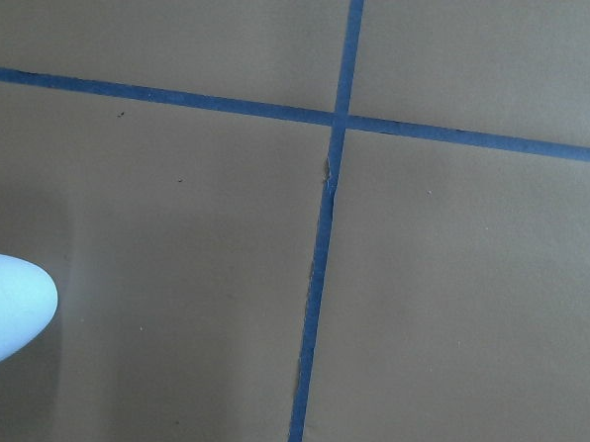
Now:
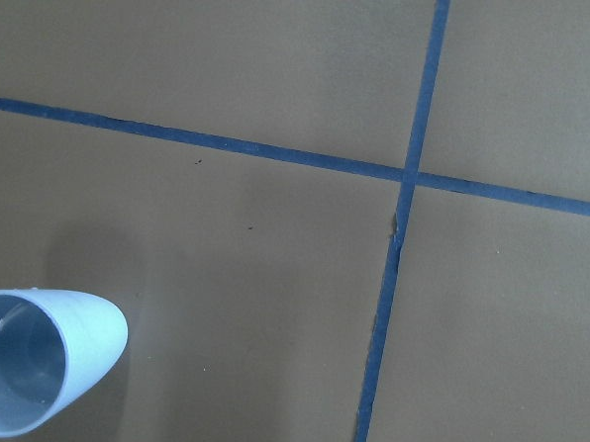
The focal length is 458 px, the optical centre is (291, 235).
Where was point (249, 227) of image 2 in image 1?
[179, 180]
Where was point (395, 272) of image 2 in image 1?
[330, 217]
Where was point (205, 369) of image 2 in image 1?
[142, 328]
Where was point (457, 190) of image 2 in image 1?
[388, 132]
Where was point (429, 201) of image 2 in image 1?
[360, 144]
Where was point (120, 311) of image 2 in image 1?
[46, 274]
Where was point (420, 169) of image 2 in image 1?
[350, 112]
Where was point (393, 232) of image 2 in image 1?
[326, 178]
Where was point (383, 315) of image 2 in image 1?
[320, 262]
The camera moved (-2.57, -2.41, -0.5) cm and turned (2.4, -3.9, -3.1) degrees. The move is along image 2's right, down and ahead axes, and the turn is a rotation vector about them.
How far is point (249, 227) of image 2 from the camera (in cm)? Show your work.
Same point in image 1: (179, 180)
Lens distortion: small
With the camera's turn undone = (179, 180) rotated by (-2.4, 3.9, 3.1) degrees = (214, 195)
Shift in x = 214 − 249 = -35 px
Pixels from centre = 214 − 291 = -77 px
Depth = (focal length × move right − pixels from centre × move ahead) / shift = (458 × (-2.57) − (-77) × (-0.5)) / (-35) = (-1177.06 − 38.5) / (-35) = -1215.56 / (-35) = 34.7 cm
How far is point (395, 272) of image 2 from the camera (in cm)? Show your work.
Same point in image 1: (330, 217)
Lens distortion: small
With the camera's turn undone = (330, 217) rotated by (-2.4, 3.9, 3.1) degrees = (362, 239)
Shift in x = 362 − 395 = -33 px
Pixels from centre = 362 − 291 = 71 px
Depth = (focal length × move right − pixels from centre × move ahead) / shift = (458 × (-2.57) − 71 × (-0.5)) / (-33) = (-1177.06 − (-35.5)) / (-33) = -1141.56 / (-33) = 34.6 cm
